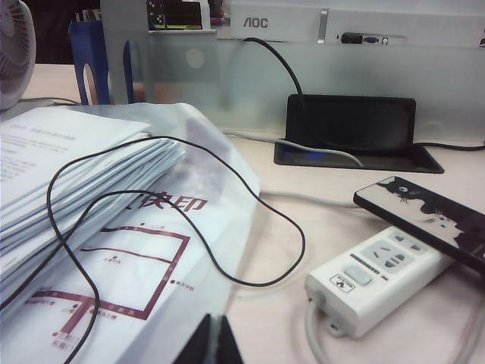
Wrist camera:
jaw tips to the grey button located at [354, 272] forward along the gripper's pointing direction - 15.4 centimetres
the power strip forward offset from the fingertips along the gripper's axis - 14.2 centimetres
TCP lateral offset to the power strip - Right: 10.2 centimetres
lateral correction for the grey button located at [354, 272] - Right
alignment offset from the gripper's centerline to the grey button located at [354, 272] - Right: 9.6 centimetres and down: 12.7 centimetres
